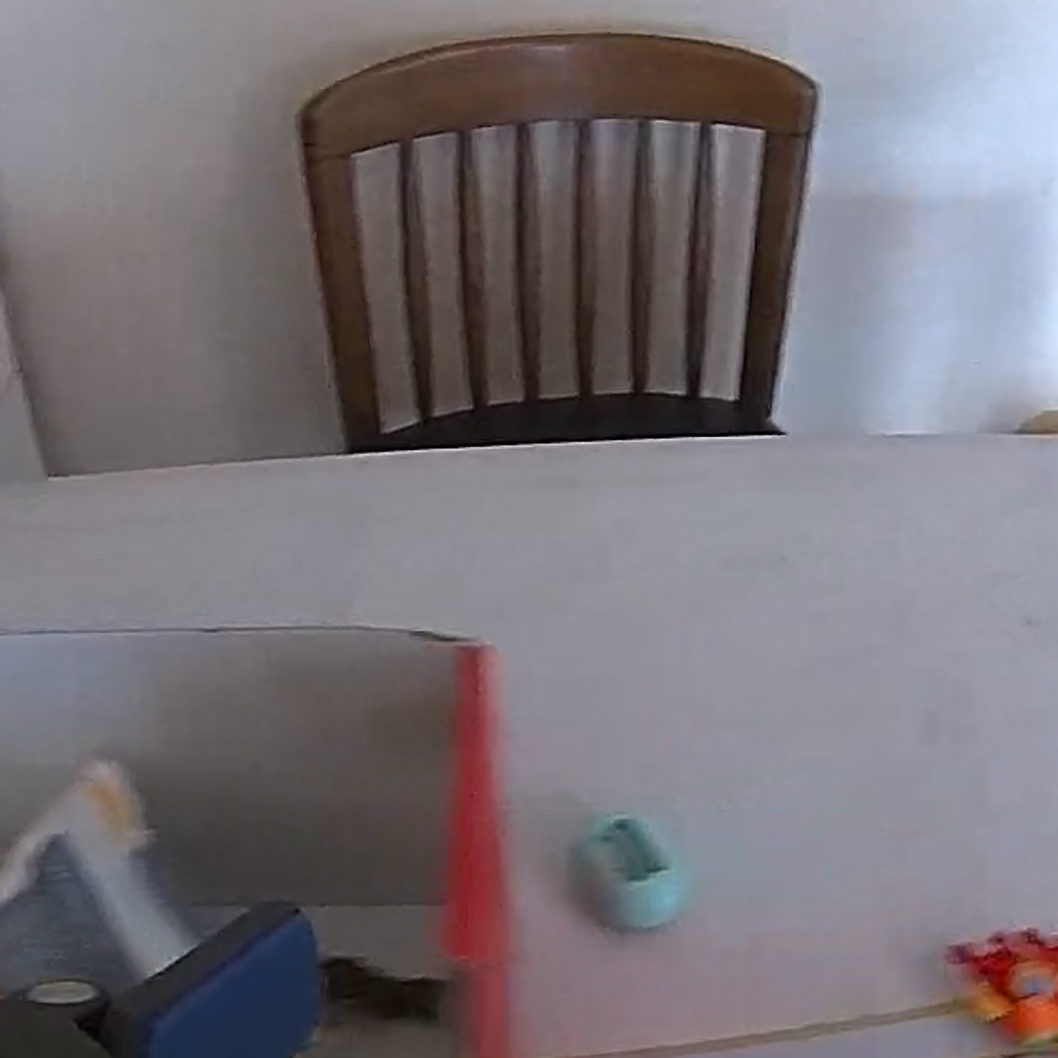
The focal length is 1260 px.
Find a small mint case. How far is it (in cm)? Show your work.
Position in the image: (631, 869)
Endpoints: (589, 824), (662, 928)
Size in the image = √((662 − 589)² + (928 − 824)²) = 127 px
True size ≈ 3.9 cm
Distance = focal length × true size ÷ size in the image = 1260 × 3.9 ÷ 127 = 38.7 cm
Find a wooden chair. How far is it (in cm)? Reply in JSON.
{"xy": [561, 236], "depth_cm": 112.2}
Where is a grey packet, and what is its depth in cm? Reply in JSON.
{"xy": [84, 908], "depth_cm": 28.4}
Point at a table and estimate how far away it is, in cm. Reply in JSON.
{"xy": [1055, 605], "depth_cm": 49.8}
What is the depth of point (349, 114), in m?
0.948
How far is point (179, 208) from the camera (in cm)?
106.7
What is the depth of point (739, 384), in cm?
122.5
